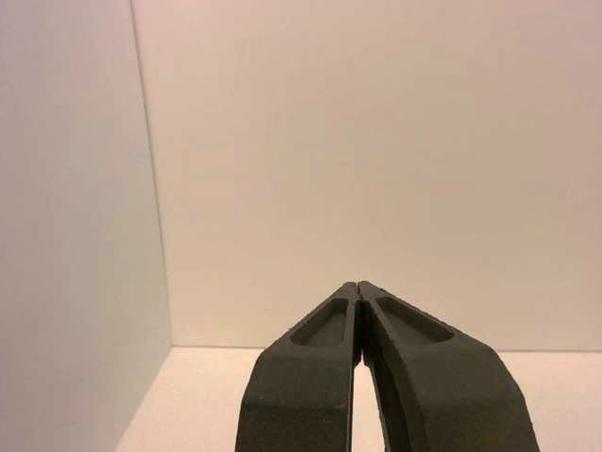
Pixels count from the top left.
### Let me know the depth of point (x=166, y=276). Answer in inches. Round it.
Roughly 26 inches from the viewpoint.

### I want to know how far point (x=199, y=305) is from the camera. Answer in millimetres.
Around 678 millimetres.

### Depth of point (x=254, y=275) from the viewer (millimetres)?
649 millimetres.

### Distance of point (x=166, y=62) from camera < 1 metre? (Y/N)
Y.

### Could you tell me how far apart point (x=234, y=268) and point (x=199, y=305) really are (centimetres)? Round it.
I'd say 9 centimetres.

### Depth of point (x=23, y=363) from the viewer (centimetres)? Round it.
Around 37 centimetres.

